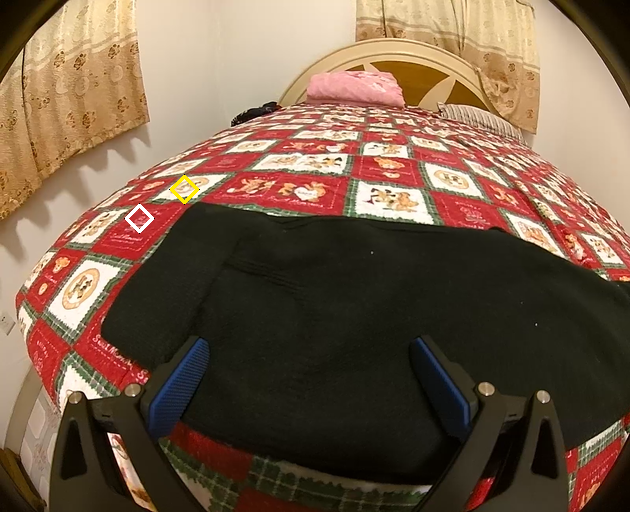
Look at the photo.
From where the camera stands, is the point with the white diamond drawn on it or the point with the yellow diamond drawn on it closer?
The point with the white diamond drawn on it.

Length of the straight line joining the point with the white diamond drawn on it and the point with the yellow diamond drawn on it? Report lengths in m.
0.076 m.

